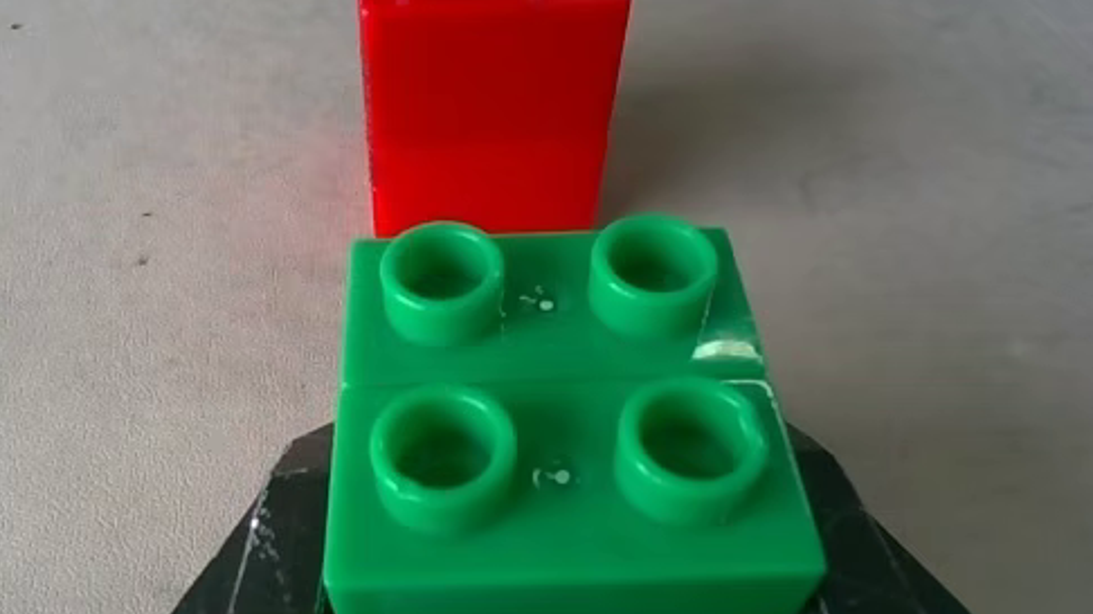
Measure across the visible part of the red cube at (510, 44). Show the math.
Actual size ≈ 3.2 cm
Edge pixels: (360, 50), (623, 41)
Apparent size = √((623 - 360)² + (50 - 41)²) = 263 px
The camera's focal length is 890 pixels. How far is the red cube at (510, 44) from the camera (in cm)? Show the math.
Distance = focal length × actual size / apparent size = 890 × 3.2 / 263 = 10.8 cm
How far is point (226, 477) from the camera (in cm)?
11.0
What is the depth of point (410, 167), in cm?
12.0
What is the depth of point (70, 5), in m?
0.179
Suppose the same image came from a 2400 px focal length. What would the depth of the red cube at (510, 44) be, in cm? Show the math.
Distance = focal length × actual size / apparent size = 2400 × 3.2 / 263 = 29.2 cm
